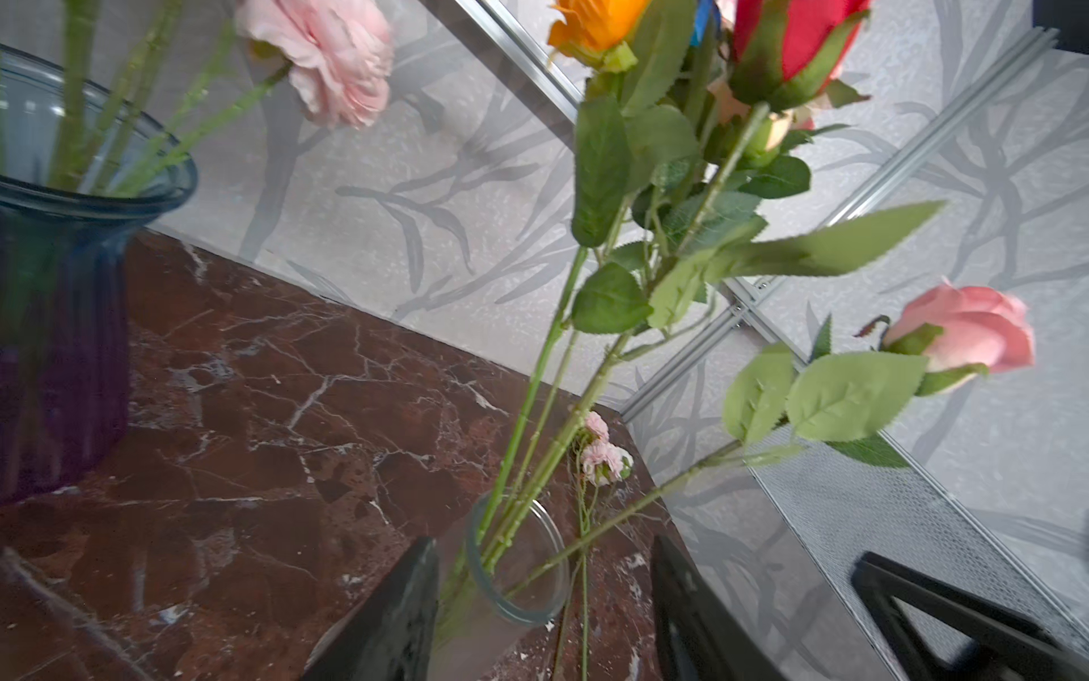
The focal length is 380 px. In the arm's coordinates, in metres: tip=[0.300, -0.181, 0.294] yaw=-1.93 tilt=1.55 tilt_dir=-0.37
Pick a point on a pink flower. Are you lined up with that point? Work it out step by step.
Pink flower: pixel (981, 318)
Where the gripper would land if lowered straight down: below the image
Offset right in the image ≈ 0.164 m
Offset up in the image ≈ 0.113 m
Image right, in the arm's axes = (cos(yaw), sin(yaw)) = (cos(-1.93), sin(-1.93)) = (-0.352, -0.936)
Image up, in the arm's axes = (-sin(yaw), cos(yaw)) = (0.936, -0.352)
Move = offset right · image right + offset up · image up = 0.164 · (-0.352, -0.936) + 0.113 · (0.936, -0.352) = (0.048, -0.193) m
New position = tip + move = (0.300, -0.181) + (0.048, -0.193) = (0.348, -0.374) m
Length of the move = √(0.048² + (-0.193)²) = 0.199 m
Lined up (within 0.02 m)? 0.199 ≥ 0.02, so no
